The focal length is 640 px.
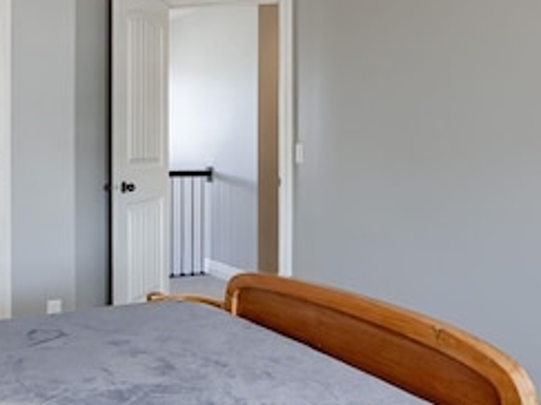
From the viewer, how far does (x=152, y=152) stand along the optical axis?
3.68 meters

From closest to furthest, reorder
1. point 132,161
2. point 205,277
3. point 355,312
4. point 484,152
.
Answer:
point 355,312, point 484,152, point 132,161, point 205,277

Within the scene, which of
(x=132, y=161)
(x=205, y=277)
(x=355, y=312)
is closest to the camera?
(x=355, y=312)

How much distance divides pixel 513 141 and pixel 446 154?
13.0 inches

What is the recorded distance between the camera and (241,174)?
18.1 ft

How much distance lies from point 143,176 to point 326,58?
1215 mm

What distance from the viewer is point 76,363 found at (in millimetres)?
1300

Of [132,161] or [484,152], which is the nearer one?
[484,152]

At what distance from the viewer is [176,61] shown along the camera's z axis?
6410 mm

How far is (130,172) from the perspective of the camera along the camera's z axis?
343 centimetres

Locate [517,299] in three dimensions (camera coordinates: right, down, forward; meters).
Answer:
(0.97, 0.38, 2.73)

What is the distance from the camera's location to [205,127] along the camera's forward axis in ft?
19.7

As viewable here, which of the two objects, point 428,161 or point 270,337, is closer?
point 270,337

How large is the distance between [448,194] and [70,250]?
5.96 feet

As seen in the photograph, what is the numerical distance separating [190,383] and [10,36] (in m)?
2.28

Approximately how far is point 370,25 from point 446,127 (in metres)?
0.71

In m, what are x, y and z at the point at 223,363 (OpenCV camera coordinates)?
(-0.10, 0.33, 1.34)

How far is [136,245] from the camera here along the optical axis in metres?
3.57

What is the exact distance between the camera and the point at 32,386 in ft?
3.83

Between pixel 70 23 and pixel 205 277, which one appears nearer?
pixel 70 23

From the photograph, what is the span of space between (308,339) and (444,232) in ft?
5.17

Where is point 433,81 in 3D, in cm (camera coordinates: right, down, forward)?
(73, -56, 301)

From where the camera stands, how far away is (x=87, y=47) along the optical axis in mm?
3217
